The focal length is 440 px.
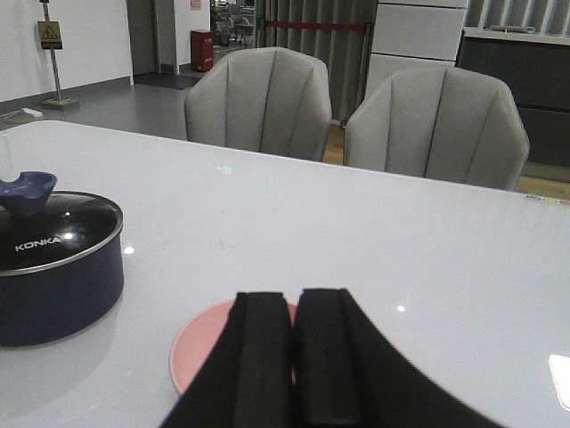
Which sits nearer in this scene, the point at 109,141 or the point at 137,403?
the point at 137,403

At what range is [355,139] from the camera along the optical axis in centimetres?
128.5

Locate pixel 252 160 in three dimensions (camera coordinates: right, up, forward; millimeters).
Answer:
(-64, 92, 943)

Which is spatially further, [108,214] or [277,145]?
[277,145]

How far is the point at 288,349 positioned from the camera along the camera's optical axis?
0.289ft

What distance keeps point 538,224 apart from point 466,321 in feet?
1.126

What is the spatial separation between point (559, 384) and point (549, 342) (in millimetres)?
62

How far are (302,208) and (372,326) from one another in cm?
64.7

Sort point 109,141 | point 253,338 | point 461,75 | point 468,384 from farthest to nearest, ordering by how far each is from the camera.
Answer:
point 461,75
point 109,141
point 468,384
point 253,338

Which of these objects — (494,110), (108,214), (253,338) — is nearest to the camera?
(253,338)

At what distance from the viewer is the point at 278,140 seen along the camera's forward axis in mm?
1481

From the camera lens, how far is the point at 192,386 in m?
0.077

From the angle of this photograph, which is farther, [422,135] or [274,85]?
[274,85]

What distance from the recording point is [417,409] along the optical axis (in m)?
0.068

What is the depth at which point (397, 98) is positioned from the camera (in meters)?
1.315

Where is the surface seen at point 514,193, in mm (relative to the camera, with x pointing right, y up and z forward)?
(449, 19, 856)

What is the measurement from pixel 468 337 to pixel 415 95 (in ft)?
3.230

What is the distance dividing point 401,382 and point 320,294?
0.034 meters

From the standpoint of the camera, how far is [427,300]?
1.728ft

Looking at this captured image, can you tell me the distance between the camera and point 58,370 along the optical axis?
394 mm

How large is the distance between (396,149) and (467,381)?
99.8 centimetres

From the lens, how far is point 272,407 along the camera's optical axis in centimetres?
7.2

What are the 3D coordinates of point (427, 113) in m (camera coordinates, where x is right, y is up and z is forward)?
(0.433, 0.269, 1.320)
